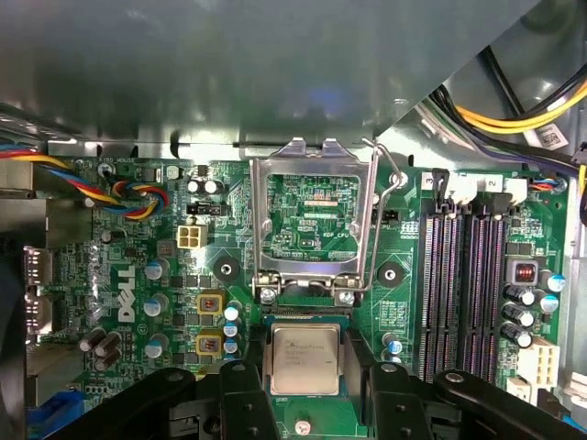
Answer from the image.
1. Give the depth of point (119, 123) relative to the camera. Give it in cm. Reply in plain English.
Roughly 13.1 centimeters.
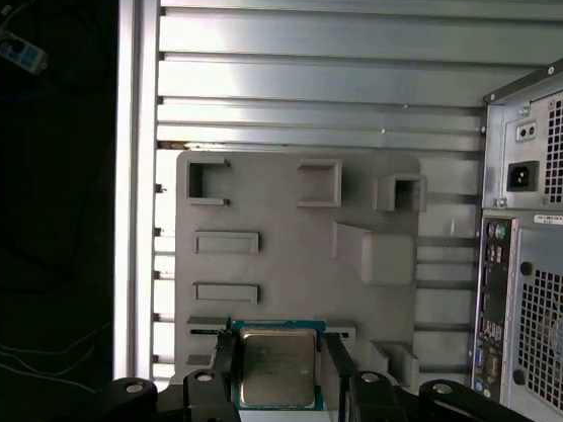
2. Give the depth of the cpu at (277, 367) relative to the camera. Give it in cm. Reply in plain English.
Roughly 15.5 centimeters.
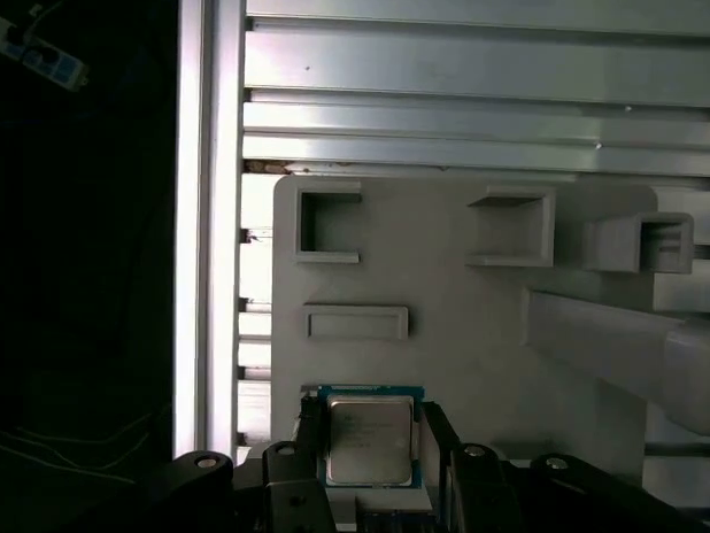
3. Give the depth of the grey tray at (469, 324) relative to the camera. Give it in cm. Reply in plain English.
Roughly 25.7 centimeters.
